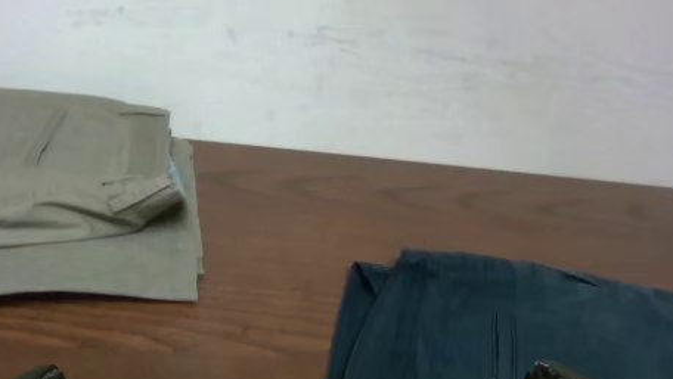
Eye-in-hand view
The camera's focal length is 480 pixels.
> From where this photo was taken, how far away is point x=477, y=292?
Looks like 398 mm.
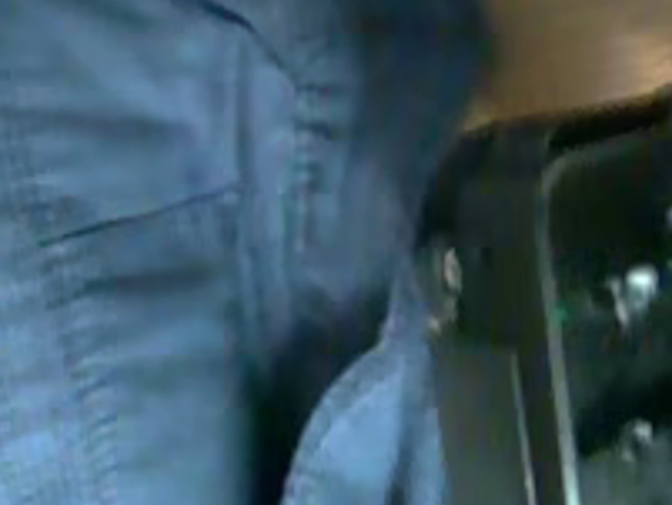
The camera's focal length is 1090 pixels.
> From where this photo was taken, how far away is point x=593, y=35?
Looks like 232 mm.
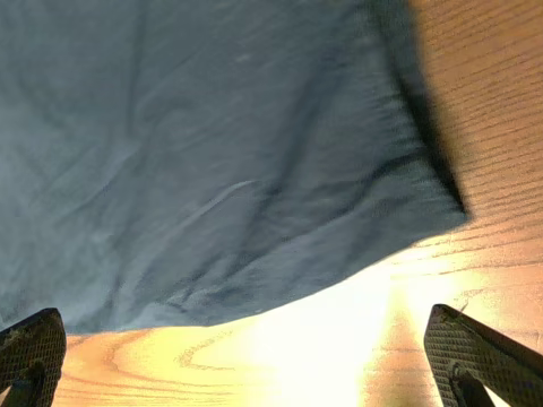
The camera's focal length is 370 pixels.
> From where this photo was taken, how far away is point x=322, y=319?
Looks like 286 mm.
